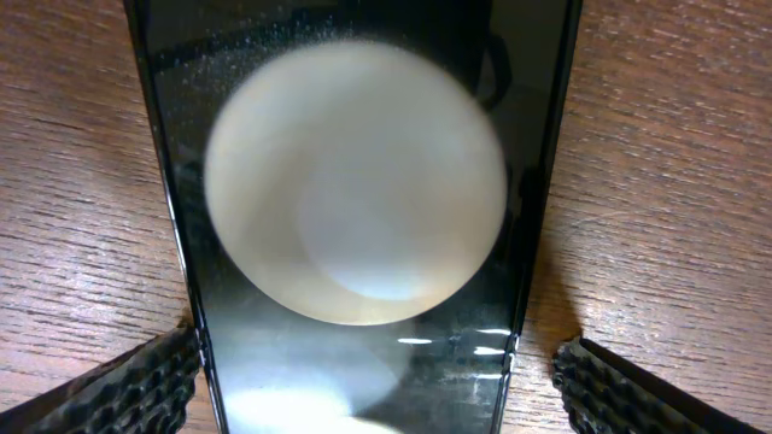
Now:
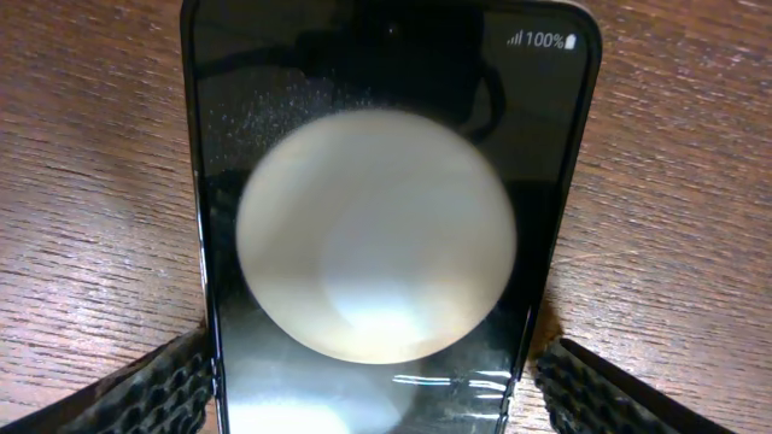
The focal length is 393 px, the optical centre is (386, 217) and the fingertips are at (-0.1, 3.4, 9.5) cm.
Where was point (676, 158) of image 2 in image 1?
[717, 105]
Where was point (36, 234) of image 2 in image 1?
[28, 194]
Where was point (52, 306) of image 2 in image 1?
[50, 272]
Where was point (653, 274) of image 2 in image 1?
[684, 233]
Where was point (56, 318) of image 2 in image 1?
[54, 285]
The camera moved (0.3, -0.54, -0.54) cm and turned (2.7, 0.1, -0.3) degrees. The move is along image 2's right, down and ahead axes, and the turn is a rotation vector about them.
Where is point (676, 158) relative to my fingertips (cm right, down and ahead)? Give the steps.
In image 1: (717, 105)
Lens distortion: small
With the camera's turn undone = (717, 105) rotated by (-2.7, -0.1, 0.3) degrees = (712, 127)
Parallax in x = 712 - 676 = 36 px
Pixels from centre = 712 - 386 = 326 px
Depth = (focal length * move right - pixels from centre * move ahead) / parallax = (393 * 0.3 - 326 * (-0.54)) / 36 = (117.9 - (-176.04)) / 36 = 293.94 / 36 = 8.2 cm
Right of the camera = (x - centre x) * depth / focal length = (676 - 386) * 8.2 / 393 = 6.1 cm
Down from the camera = (y - centre y) * depth / focal length = (158 - 217) * 8.2 / 393 = -1.2 cm
Offset = (right, down, depth) - fingertips = (6.1, -1.2, 8.2) - (-0.1, 3.4, 9.5) = (6.2, -4.6, -1.3) cm
Is that point where the fingertips would close? no
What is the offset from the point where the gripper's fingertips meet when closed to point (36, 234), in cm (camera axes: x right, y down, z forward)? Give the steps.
In image 1: (28, 194)
Lens distortion: small
With the camera's turn undone = (28, 194) rotated by (-2.7, -0.1, 0.3) degrees = (27, 211)
Parallax in y = 211 - 234 = -23 px
Pixels from centre = 211 - 217 = -6 px
Depth = (focal length * move down - pixels from centre * move ahead) / parallax = (393 * (-0.54) - (-6) * (-0.54)) / (-23) = (-212.22 - 3.24) / (-23) = -215.46 / (-23) = 9.4 cm
Right of the camera = (x - centre x) * depth / focal length = (36 - 386) * 9.4 / 393 = -8.4 cm
Down from the camera = (y - centre y) * depth / focal length = (234 - 217) * 9.4 / 393 = 0.4 cm
Offset = (right, down, depth) - fingertips = (-8.4, 0.4, 9.4) - (-0.1, 3.4, 9.5) = (-8.3, -3.0, -0.1) cm
Is that point where the fingertips would close? no
